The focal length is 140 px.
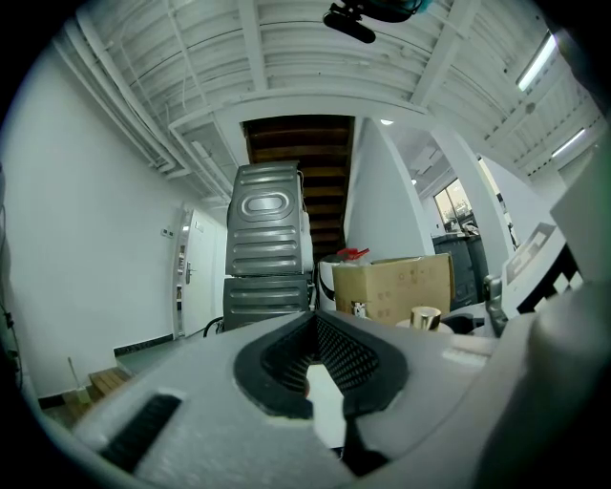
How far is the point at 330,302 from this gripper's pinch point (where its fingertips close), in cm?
136.3

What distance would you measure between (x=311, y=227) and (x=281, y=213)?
1347 millimetres

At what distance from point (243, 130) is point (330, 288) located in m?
1.893

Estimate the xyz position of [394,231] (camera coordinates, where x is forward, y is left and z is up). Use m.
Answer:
(1.119, -0.707, 0.080)

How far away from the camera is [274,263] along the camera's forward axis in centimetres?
79.5

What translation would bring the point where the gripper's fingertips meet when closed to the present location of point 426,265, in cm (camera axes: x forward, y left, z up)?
(43.9, -51.5, -6.0)

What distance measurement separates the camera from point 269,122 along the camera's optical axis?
1356 mm

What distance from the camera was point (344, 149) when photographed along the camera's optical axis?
5.116ft

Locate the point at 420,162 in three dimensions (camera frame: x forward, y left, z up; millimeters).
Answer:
(3849, -3717, 2665)

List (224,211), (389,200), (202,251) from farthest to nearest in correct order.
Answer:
(224,211)
(202,251)
(389,200)

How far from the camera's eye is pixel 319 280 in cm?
159.8

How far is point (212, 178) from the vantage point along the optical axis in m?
1.725

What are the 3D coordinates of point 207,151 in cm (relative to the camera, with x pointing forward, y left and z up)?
(135.0, 124.4, 108.2)

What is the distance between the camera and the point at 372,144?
1272 mm

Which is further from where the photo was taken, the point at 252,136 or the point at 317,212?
the point at 317,212

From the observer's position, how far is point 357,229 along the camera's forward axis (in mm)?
2007

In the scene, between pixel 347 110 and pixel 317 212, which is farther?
pixel 317 212

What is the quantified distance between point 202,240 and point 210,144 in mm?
1580

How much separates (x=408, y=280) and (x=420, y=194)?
25.025 ft

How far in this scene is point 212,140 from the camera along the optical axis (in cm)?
139.0

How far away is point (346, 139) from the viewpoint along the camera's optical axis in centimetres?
149.4

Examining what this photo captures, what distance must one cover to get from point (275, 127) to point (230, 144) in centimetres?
55.0

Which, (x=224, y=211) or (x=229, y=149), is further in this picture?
(x=224, y=211)

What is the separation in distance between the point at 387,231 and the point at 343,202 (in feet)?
3.003

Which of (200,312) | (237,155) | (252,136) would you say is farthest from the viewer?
(200,312)

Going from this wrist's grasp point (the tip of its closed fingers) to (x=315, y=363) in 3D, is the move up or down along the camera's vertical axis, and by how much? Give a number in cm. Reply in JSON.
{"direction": "down", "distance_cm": 32.3}

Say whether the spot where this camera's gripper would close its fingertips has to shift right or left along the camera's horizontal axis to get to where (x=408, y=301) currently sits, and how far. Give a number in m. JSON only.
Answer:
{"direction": "right", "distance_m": 0.406}
